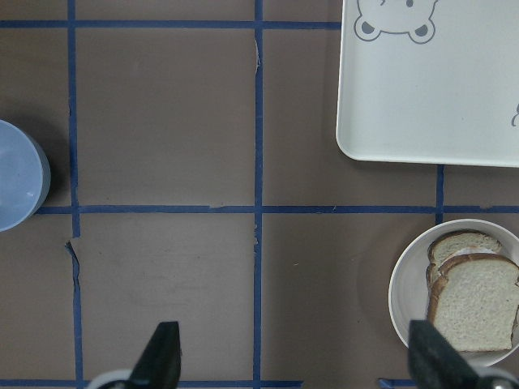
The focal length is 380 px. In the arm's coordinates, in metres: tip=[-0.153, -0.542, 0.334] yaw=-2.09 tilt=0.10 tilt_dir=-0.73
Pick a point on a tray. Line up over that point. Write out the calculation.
Tray: pixel (430, 73)
Where the gripper would land: (268, 235)
Error right in the image ≈ 0.214 m
Error up in the image ≈ 0.206 m
Image right, in the arm's axes = (cos(yaw), sin(yaw)) = (cos(-2.09), sin(-2.09)) = (-0.496, -0.868)
Image up, in the arm's axes = (-sin(yaw), cos(yaw)) = (0.868, -0.496)
Move = error right × image right + error up × image up = 0.214 × (-0.496, -0.868) + 0.206 × (0.868, -0.496) = (0.073, -0.288) m
Goal = tip + move = (-0.153, -0.542) + (0.073, -0.288) = (-0.080, -0.830) m
Length of the move = √(0.073² + (-0.288)²) = 0.297 m
Lined up to begin with (within 0.02 m)? 0.297 ≥ 0.02, so no
